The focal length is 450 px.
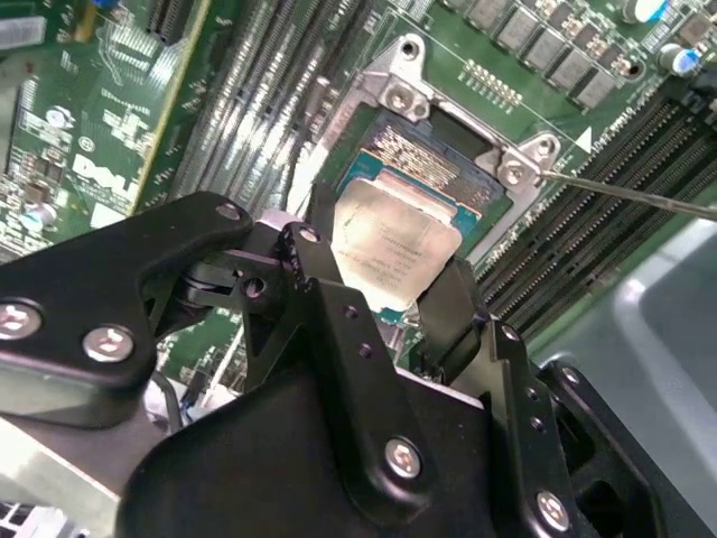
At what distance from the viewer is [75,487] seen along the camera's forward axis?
0.183 feet

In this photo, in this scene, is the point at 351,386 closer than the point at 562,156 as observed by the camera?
Yes

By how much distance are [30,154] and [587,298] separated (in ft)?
0.737

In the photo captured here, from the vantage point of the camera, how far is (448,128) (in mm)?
148

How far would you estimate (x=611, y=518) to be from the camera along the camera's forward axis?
0.090 m

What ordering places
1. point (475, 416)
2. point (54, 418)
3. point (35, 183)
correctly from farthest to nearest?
1. point (35, 183)
2. point (475, 416)
3. point (54, 418)

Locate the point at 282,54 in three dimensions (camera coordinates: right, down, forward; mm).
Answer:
(-23, -67, 140)

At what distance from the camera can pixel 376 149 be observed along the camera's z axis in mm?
152

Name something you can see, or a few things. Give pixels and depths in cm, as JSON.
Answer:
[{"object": "open socket", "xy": [420, 151], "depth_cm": 15.1}, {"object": "cpu", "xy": [398, 240], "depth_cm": 14.9}]

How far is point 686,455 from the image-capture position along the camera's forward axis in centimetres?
12.6

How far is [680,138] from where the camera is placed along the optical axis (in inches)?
5.63

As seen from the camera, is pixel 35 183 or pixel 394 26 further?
pixel 35 183

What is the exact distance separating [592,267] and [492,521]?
130 mm

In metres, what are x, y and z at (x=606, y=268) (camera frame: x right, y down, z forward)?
(0.097, 0.001, 0.172)

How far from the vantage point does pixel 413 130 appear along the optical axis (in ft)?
0.482

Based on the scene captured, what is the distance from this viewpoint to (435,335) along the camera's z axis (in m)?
0.145

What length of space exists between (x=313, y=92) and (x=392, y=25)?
32mm

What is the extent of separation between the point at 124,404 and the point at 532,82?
141 mm
